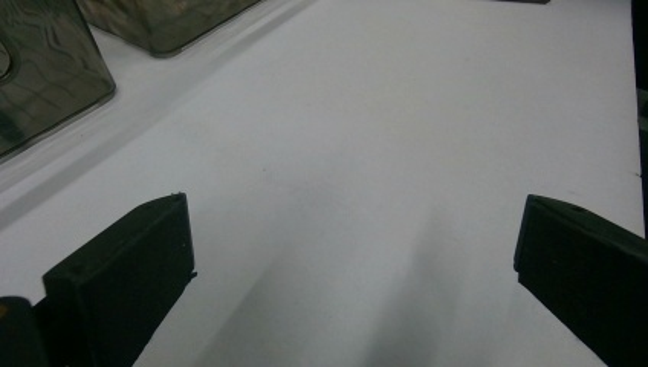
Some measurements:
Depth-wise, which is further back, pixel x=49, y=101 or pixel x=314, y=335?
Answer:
Pixel x=49, y=101 is further away.
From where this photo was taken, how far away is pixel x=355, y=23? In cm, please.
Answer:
24.6 centimeters.
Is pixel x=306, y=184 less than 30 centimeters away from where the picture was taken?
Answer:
Yes
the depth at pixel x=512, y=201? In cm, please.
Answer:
16.0 centimeters or so.
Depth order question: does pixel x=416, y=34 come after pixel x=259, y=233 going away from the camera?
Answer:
Yes
